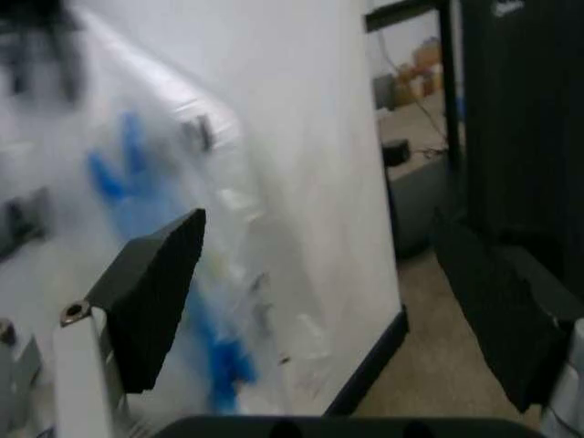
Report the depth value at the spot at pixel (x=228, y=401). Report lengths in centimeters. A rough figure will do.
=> 34 cm.
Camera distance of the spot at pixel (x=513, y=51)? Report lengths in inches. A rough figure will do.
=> 20 in, roughly.
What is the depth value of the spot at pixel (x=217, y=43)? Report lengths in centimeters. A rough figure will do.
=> The camera is 37 cm from the spot at pixel (x=217, y=43).
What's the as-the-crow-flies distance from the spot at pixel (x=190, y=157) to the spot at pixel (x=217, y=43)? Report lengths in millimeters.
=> They're about 132 mm apart.
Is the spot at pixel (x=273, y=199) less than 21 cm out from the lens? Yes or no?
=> No.
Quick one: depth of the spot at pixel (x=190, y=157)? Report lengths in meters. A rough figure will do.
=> Roughly 0.31 m from the viewpoint.
